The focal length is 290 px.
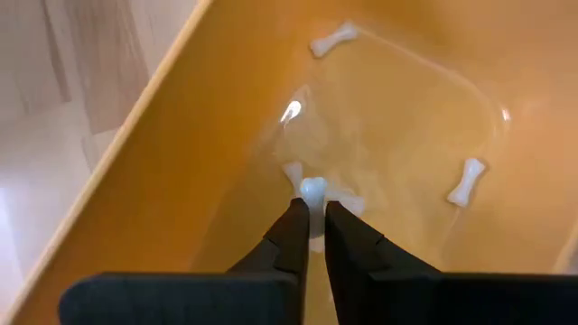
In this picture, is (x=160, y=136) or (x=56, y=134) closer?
(x=160, y=136)

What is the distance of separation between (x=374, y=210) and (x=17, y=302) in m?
0.134

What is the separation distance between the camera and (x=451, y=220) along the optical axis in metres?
0.147

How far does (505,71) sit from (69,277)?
191 millimetres

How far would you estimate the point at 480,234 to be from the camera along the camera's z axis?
13.6 centimetres

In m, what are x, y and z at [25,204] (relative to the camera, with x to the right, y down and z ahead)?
(-0.140, 0.021, 0.152)

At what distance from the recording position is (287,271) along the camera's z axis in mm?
58

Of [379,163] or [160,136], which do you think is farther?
[379,163]

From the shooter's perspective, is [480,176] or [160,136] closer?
[160,136]

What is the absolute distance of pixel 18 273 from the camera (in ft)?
0.488

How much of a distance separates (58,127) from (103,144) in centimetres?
2.7

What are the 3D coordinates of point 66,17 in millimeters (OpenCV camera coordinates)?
(-126, -82, 162)

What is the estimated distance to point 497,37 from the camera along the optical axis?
0.426 ft

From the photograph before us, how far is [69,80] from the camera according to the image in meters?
0.159

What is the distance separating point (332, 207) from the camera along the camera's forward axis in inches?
3.78

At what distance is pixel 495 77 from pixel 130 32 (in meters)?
0.194

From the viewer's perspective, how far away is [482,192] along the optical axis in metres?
0.144

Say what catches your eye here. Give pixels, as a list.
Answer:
- whitish bone trinket [313,191]
